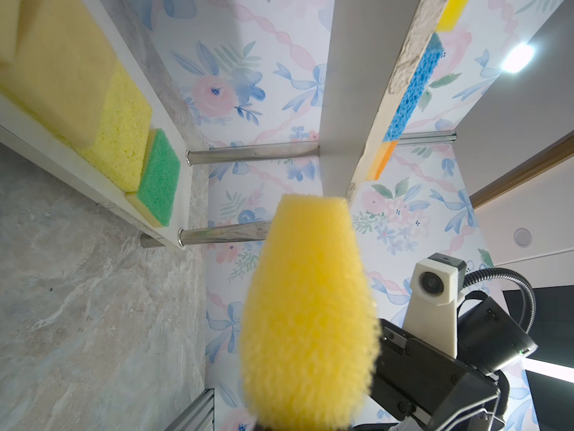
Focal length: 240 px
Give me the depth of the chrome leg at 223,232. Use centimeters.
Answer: 44.3 cm
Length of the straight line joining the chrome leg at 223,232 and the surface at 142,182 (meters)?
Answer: 0.161 m
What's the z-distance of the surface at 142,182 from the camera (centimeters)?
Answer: 31.2 cm
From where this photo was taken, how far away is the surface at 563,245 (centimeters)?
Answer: 145.9 cm
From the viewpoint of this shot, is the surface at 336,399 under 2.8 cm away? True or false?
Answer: false
